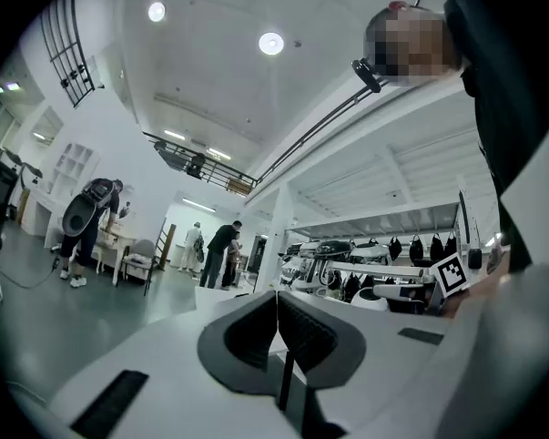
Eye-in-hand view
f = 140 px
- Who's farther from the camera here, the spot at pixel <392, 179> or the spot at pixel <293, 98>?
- The spot at pixel <293, 98>
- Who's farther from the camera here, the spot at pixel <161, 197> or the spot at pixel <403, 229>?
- The spot at pixel <161, 197>
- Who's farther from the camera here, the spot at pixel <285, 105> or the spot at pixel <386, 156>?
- The spot at pixel <285, 105>
